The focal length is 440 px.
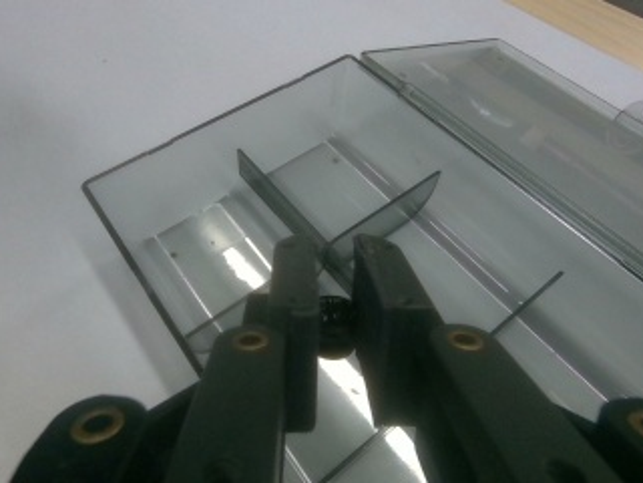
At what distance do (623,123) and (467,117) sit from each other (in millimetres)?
83

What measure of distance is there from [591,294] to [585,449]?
157mm

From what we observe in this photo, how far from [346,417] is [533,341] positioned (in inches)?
3.08

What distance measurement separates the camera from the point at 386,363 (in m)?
0.075

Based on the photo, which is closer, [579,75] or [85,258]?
[85,258]

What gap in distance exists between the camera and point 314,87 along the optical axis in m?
0.188

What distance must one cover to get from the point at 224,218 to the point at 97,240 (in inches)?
2.23

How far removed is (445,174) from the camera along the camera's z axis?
0.706 ft

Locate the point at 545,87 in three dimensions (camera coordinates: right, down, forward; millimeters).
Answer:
(127, -87, 255)

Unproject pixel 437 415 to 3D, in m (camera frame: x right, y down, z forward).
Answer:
(0.017, 0.026, 0.066)

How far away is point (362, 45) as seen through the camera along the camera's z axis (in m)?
0.272

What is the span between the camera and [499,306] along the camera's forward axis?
0.587ft

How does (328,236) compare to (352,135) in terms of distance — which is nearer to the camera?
(328,236)

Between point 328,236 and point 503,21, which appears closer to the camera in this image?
point 328,236

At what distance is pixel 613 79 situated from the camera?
0.265m

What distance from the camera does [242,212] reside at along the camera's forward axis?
0.197m

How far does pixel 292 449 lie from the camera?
0.146 meters

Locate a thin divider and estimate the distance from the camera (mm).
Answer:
[372, 216], 169 mm
